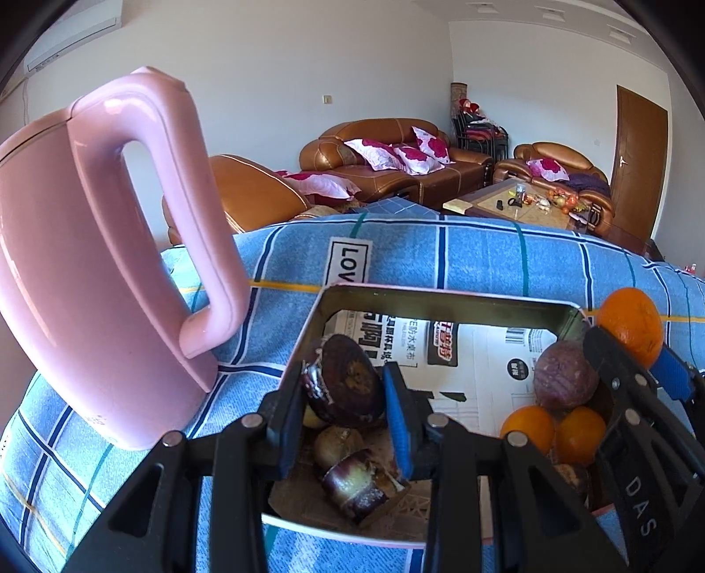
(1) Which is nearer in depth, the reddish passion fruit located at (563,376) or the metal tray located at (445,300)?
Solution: reddish passion fruit
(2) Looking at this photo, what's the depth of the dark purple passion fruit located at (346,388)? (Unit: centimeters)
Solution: 9.9
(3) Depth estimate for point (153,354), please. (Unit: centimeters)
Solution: 13.1
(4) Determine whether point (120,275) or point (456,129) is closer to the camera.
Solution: point (120,275)
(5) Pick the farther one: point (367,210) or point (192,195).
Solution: point (367,210)
